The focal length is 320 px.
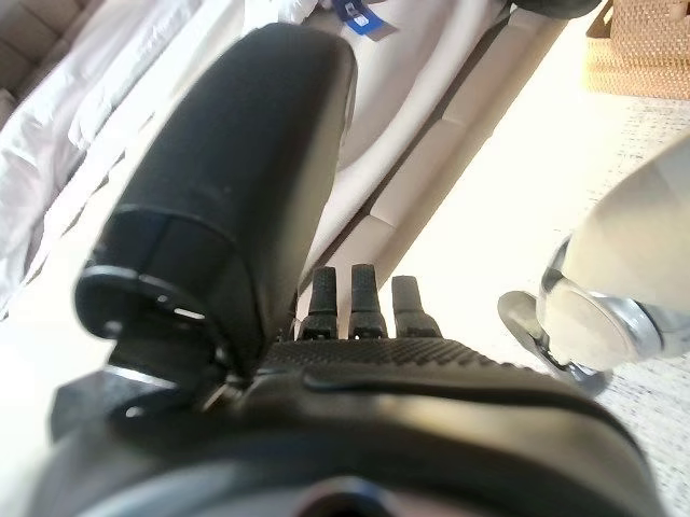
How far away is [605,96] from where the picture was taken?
717 millimetres

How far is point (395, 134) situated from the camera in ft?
1.870

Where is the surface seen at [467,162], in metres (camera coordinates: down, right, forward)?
(-0.168, 0.274, 0.603)

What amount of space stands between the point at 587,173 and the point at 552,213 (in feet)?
0.352

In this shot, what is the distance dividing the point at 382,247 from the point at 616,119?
0.592m

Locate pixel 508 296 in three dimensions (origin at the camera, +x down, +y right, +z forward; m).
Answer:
(0.082, 0.358, 0.618)

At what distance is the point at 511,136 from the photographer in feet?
2.617

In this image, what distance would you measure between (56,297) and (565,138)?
1070mm

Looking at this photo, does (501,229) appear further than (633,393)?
Yes

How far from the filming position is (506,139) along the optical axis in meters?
0.802

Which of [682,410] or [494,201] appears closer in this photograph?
[682,410]

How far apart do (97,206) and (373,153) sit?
55.4 cm

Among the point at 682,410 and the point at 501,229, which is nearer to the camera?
the point at 682,410

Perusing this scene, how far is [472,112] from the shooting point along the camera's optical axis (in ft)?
1.921

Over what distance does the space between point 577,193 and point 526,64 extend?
0.276 metres

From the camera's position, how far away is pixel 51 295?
58.8cm

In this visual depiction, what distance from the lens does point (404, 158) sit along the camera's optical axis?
1.925 ft

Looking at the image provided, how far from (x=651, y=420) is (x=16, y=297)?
1.121m

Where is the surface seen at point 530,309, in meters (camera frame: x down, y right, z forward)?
(0.100, 0.379, 0.584)

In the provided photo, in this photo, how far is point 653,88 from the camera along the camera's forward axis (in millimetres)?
639

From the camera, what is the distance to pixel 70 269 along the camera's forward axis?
23.52 inches
